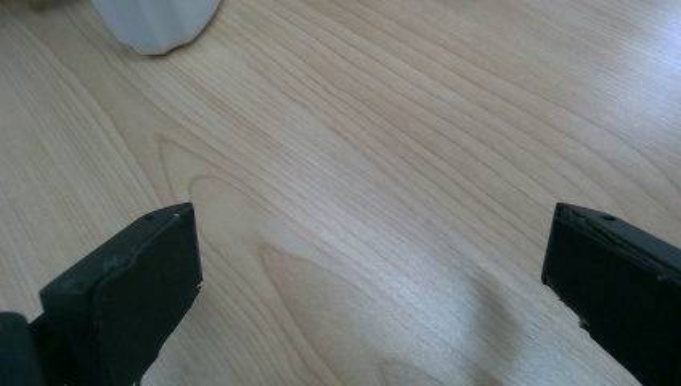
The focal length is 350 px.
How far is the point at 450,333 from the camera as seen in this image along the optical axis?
11.0 cm

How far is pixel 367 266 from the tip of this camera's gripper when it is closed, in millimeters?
21

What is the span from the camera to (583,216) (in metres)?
0.074

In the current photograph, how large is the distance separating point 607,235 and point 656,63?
0.152 meters

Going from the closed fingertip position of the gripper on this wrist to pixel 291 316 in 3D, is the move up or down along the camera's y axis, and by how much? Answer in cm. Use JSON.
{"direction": "down", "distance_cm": 3.4}

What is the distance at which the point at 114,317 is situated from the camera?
5.7 centimetres

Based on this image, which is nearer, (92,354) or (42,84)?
(92,354)

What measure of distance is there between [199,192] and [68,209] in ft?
0.173

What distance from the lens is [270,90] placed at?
165 mm

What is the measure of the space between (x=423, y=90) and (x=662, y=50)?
11.9 centimetres

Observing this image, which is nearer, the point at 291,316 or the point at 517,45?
the point at 291,316

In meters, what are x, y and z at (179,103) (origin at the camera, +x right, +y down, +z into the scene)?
(-0.076, -0.042, 0.164)

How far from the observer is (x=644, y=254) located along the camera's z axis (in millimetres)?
62

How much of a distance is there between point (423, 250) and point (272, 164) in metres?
0.069

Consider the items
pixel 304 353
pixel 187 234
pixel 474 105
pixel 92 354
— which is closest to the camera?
pixel 92 354

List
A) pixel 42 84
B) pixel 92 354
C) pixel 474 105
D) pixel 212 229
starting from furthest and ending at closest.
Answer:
pixel 42 84 → pixel 474 105 → pixel 212 229 → pixel 92 354

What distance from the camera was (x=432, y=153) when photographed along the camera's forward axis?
14.3 cm

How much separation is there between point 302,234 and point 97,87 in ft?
0.441

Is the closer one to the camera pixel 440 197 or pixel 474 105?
pixel 440 197

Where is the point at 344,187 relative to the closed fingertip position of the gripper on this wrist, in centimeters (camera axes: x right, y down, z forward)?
(-0.7, -0.9, 2.5)

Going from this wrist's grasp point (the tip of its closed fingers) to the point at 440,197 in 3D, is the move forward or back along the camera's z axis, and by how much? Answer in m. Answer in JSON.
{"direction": "forward", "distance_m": 0.021}

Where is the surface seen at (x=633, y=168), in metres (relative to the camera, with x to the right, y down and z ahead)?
(0.115, -0.010, 0.136)

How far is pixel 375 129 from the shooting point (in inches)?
5.94

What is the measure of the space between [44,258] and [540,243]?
18.0 centimetres

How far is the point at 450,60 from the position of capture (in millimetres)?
170

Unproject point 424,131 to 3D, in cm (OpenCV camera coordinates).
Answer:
(3.6, -2.6, 14.9)

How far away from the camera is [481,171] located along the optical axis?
0.138m
